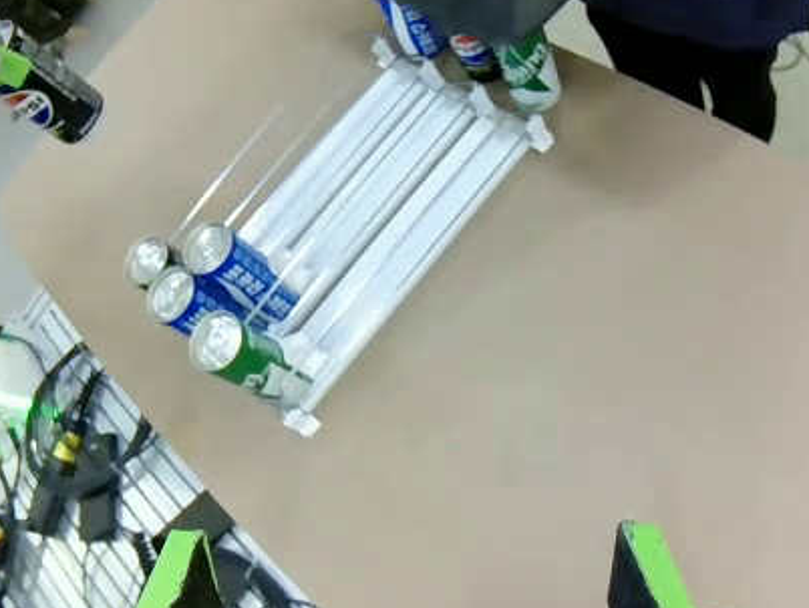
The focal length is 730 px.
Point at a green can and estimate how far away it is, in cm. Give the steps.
Pixel: (230, 349)
Endpoints: (236, 383), (258, 333)
Span in pixels = sqrt((258 - 236)**2 + (383 - 333)**2) = 55 px
Physical span ~ 4.6 cm
Depth = focal length * physical span / span in pixels = 730 * 4.6 / 55 = 61.1 cm
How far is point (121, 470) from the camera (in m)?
0.91
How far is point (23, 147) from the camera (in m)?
2.58
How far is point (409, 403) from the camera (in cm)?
67.0
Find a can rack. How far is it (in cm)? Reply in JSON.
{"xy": [381, 194], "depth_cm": 75.2}
